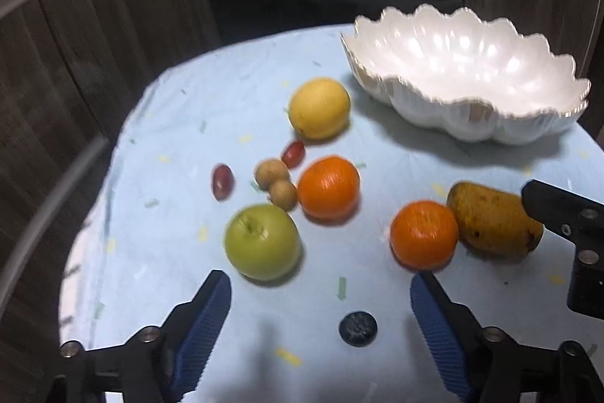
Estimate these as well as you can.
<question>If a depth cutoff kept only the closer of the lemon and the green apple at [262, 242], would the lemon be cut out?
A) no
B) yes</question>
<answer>B) yes</answer>
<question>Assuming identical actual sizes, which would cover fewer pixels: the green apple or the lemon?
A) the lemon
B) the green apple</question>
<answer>A) the lemon</answer>
